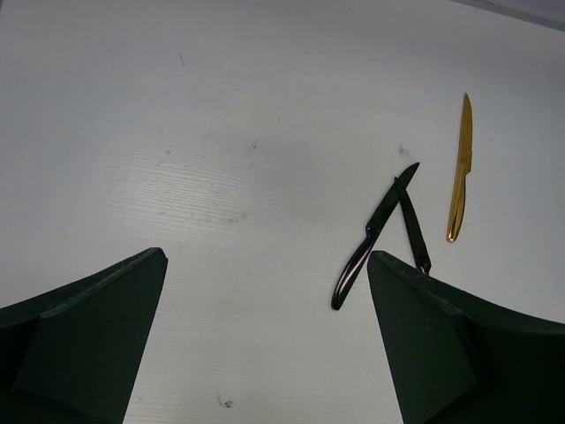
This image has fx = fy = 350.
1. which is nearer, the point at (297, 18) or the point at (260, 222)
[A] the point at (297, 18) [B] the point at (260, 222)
B
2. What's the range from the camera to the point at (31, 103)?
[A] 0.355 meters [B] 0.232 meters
A
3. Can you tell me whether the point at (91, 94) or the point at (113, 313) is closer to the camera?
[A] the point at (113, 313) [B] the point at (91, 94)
A
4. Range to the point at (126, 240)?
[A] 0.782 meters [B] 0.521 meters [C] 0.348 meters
C
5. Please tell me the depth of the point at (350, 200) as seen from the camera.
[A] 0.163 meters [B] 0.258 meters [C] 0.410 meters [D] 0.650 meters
C
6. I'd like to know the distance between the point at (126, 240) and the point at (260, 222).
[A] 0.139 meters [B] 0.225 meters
A
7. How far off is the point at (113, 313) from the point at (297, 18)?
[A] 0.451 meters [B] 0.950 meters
A
